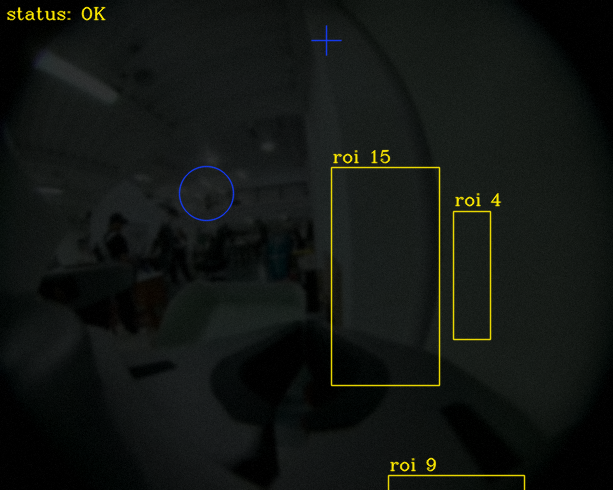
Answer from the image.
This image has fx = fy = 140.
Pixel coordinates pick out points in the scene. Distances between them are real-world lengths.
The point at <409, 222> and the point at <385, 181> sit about 4.0 inches from each other.
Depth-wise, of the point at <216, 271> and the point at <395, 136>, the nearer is the point at <395, 136>.
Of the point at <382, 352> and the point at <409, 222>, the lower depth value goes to the point at <382, 352>.
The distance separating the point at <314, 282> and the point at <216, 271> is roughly 109.3 inches.
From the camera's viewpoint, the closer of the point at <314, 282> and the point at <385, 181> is the point at <385, 181>.
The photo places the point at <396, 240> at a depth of 10.8 inches.
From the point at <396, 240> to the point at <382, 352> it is 10.4 inches.
